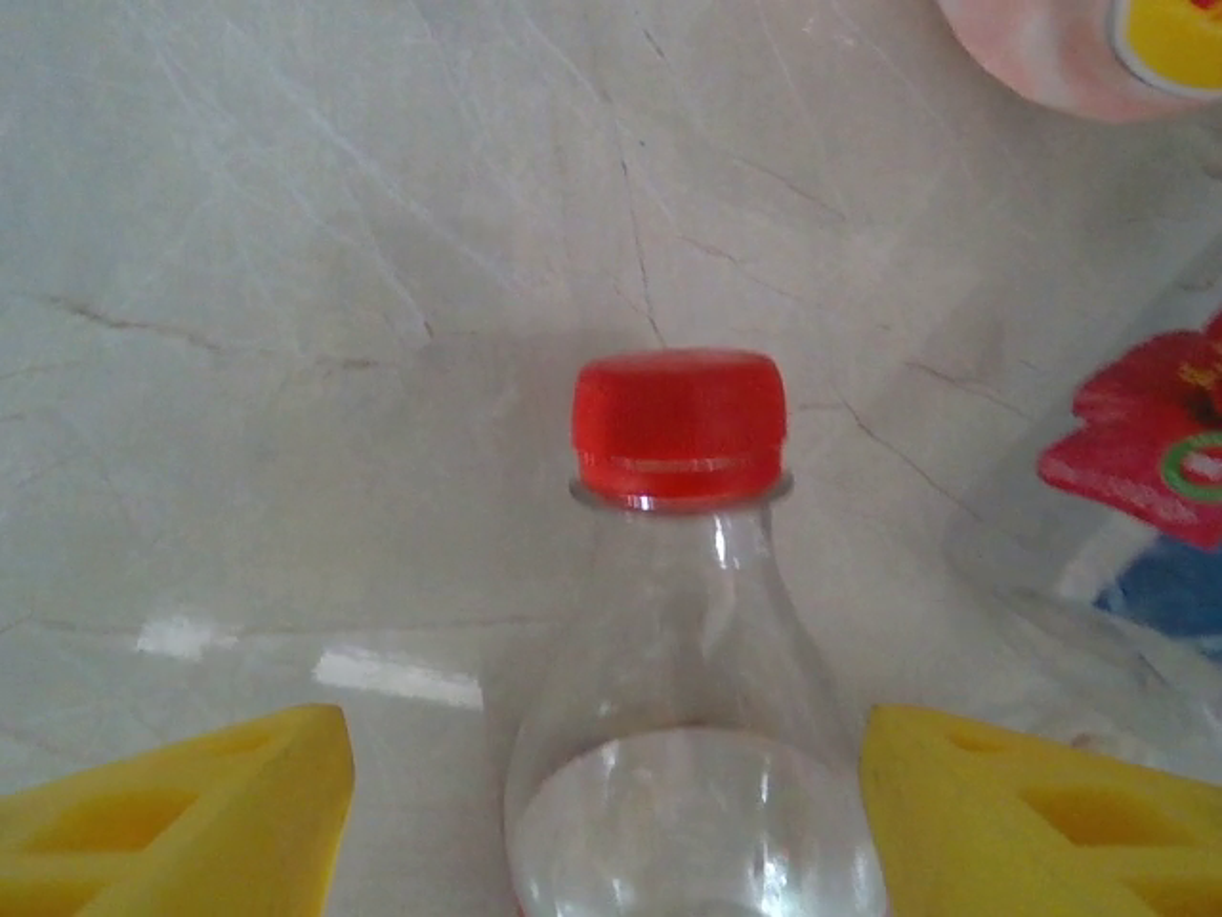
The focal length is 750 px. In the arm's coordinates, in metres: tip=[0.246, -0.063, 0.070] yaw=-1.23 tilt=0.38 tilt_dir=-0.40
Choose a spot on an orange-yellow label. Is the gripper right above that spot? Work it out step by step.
Orange-yellow label: pixel (1169, 39)
Going straight down, the gripper lands at: (532, 597)
Gap right in the picture ≈ 0.078 m
Gap up in the picture ≈ 0.088 m
Picture right, in the arm's axes = (cos(yaw), sin(yaw)) = (cos(-1.23), sin(-1.23)) = (0.334, -0.942)
Picture up, in the arm's axes = (-sin(yaw), cos(yaw)) = (0.942, 0.334)
Move = gap right × picture right + gap up × picture up = 0.078 × (0.334, -0.942) + 0.088 × (0.942, 0.334) = (0.109, -0.044) m
New position = tip + move = (0.246, -0.063) + (0.109, -0.044) = (0.355, -0.107) m
Distance to move = √(0.109² + (-0.044)²) = 0.118 m
Lined up (within 0.02 m)? 0.118 ≥ 0.02, so no
